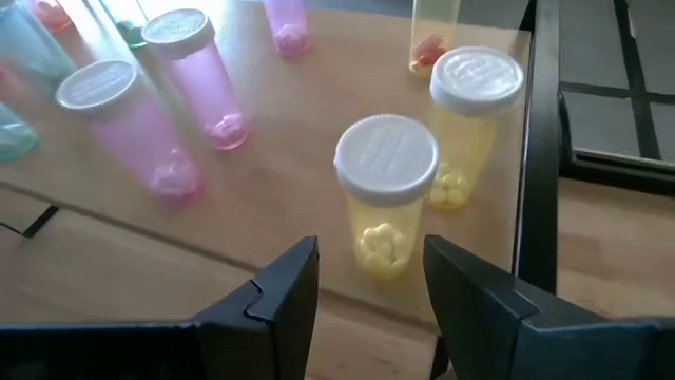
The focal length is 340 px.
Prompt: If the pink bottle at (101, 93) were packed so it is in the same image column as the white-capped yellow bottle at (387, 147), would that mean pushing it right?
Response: yes

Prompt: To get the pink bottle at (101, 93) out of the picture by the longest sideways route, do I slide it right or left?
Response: right

